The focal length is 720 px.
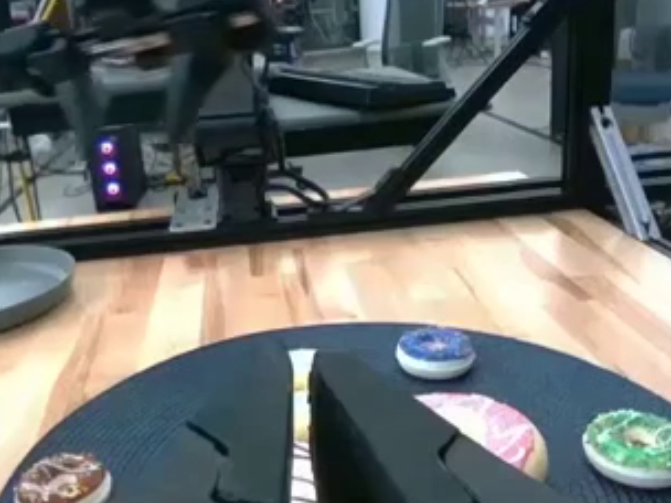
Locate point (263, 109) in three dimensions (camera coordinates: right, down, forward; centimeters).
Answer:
(-7.7, -15.0, 75.0)

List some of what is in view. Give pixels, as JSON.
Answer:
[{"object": "grey plate", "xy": [5, 292]}]

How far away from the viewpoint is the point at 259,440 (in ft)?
0.235

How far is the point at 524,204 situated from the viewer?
813mm

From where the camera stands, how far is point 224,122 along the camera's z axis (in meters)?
0.744

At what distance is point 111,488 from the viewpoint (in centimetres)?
39.1

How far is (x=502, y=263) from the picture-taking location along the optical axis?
68.0 cm

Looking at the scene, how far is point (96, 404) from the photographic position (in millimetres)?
471

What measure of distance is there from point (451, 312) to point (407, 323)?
3.9 centimetres

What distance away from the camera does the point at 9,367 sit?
535 millimetres

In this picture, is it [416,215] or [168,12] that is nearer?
[168,12]

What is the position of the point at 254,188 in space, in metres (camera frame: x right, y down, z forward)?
(-0.090, -0.069, 0.780)

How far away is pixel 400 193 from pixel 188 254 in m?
0.241

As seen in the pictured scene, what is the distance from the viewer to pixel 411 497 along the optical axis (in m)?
0.065

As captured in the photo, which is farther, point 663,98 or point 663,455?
point 663,98

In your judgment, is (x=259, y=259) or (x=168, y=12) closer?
(x=168, y=12)

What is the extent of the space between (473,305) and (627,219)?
9.60 inches

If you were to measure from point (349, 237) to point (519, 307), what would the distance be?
0.226 metres
